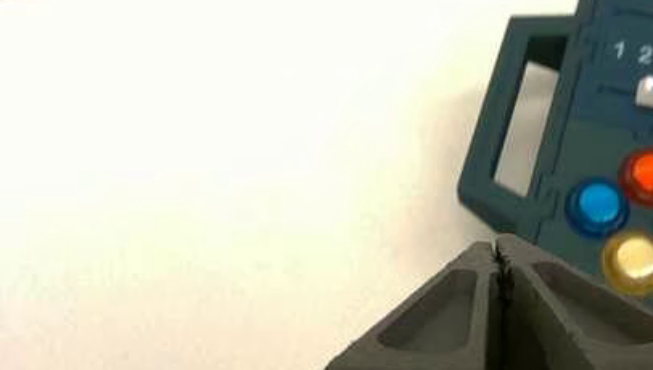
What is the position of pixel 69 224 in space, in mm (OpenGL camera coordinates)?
(-167, -25, -503)

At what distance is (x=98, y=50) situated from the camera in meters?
0.561

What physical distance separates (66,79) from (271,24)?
6.14 inches

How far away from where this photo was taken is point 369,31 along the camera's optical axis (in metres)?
0.519

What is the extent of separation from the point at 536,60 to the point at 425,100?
0.323 ft

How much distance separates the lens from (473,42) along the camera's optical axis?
0.495 metres

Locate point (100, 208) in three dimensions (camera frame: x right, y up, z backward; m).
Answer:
(-0.148, -0.015, -0.503)

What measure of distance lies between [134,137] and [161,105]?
3.0cm

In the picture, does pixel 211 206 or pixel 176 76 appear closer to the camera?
pixel 211 206

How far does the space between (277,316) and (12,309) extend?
172 millimetres

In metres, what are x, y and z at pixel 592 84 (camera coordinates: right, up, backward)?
(0.147, 0.056, -0.366)

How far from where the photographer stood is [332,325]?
0.435 meters

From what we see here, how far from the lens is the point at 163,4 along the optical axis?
56.8 cm

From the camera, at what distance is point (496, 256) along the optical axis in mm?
126

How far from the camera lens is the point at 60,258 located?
49.3cm

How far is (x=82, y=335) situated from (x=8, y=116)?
18.4 centimetres

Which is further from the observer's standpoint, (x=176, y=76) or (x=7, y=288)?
(x=176, y=76)

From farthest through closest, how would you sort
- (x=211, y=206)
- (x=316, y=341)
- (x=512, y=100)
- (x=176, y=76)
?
(x=176, y=76) → (x=211, y=206) → (x=316, y=341) → (x=512, y=100)

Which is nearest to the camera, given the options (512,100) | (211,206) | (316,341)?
(512,100)

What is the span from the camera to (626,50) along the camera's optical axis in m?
0.370

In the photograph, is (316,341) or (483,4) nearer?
(316,341)

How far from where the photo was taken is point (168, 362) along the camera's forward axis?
1.474ft

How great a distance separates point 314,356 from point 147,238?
0.140 m
